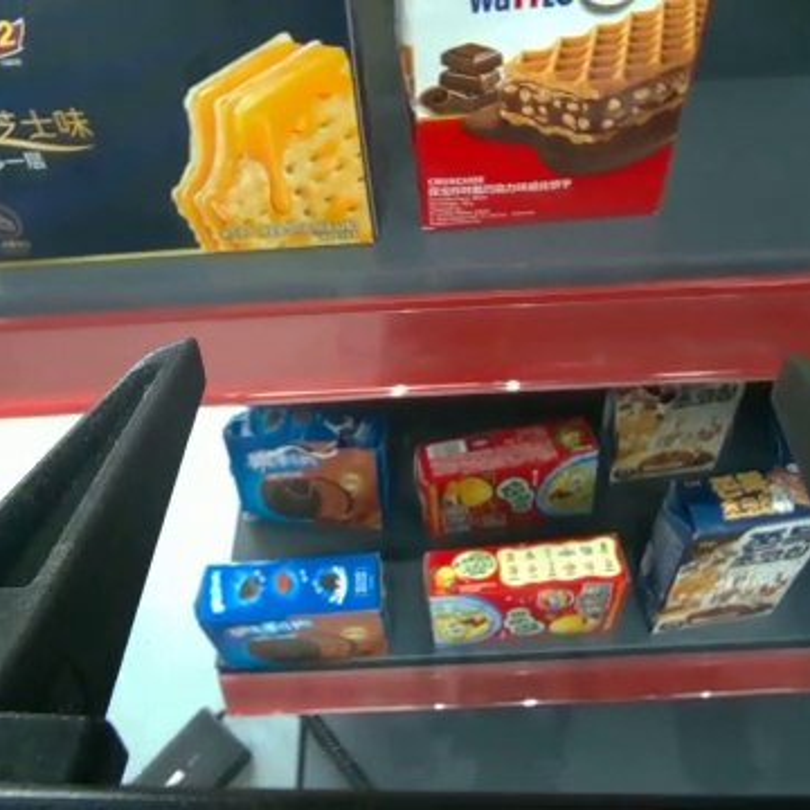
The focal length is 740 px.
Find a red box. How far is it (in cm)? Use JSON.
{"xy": [502, 480], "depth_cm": 57.7}
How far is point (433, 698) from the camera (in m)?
0.574
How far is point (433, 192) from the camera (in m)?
0.258
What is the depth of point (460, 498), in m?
0.590
